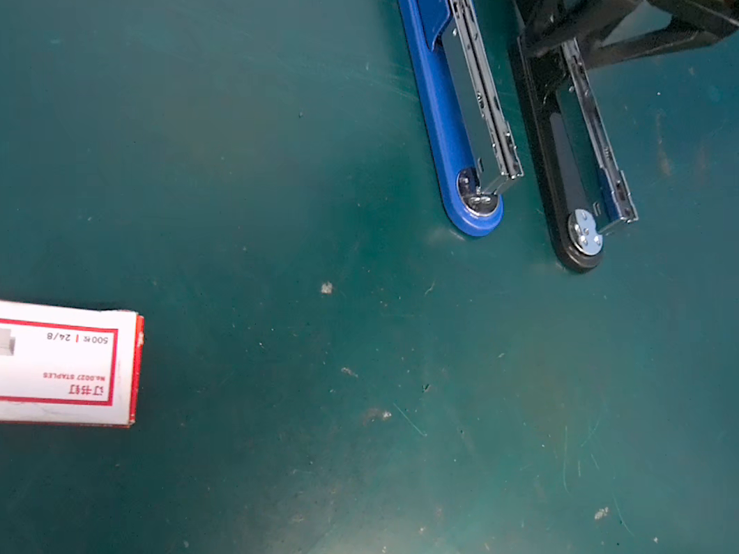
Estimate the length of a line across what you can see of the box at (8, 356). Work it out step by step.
Real size ≈ 3.7 cm
Edges: (3, 421), (14, 302)
Apparent size = √((14 − 3)² + (421 − 302)²) = 120 px
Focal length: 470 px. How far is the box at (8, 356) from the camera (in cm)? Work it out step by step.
Distance from the camera = focal length × real size ÷ apparent size = 470 × 3.7 ÷ 120 = 14.5 cm
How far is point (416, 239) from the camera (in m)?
0.246
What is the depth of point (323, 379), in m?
0.209
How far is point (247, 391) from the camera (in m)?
0.195
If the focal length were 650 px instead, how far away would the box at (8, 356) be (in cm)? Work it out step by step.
Distance from the camera = focal length × real size ÷ apparent size = 650 × 3.7 ÷ 120 = 20.0 cm
